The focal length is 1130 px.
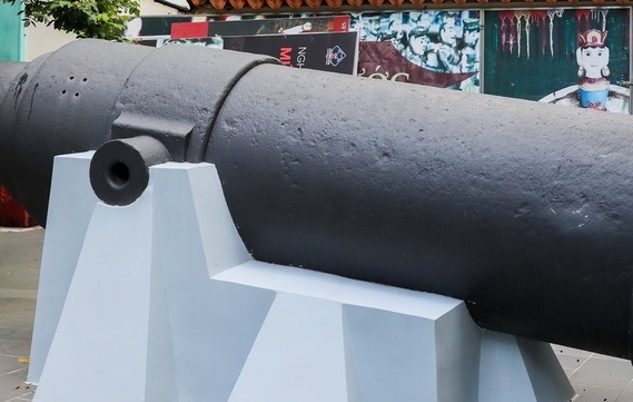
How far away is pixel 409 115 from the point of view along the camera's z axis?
4.79 metres

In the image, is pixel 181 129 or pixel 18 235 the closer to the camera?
pixel 181 129

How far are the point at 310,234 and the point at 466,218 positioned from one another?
2.36ft

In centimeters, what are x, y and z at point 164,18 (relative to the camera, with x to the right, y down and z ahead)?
(-149, -178, 1095)

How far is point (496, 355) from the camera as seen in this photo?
5.01m

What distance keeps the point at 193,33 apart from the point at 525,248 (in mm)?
6739

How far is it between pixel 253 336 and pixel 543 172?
141 centimetres

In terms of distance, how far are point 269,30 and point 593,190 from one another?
6.37 meters

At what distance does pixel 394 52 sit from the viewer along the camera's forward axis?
33.5 ft

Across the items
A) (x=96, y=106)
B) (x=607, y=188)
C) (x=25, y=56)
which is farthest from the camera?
(x=25, y=56)

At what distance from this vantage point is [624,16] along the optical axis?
9.46m

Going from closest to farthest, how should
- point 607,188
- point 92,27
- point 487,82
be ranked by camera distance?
point 607,188, point 92,27, point 487,82

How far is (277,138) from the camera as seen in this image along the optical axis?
16.1 ft

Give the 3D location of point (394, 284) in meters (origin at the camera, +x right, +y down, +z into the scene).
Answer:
(0.33, 0.35, 4.84)

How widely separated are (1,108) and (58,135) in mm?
420

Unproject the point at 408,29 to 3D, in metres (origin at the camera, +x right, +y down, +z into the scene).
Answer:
(0.83, -1.54, 10.14)

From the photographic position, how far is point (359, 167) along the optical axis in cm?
474

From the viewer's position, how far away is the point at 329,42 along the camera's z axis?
9542 mm

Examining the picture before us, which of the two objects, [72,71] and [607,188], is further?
[72,71]

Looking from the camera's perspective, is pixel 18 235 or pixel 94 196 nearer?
pixel 94 196

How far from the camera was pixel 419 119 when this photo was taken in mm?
4760

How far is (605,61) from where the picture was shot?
9592 millimetres

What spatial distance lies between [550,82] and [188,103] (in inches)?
213
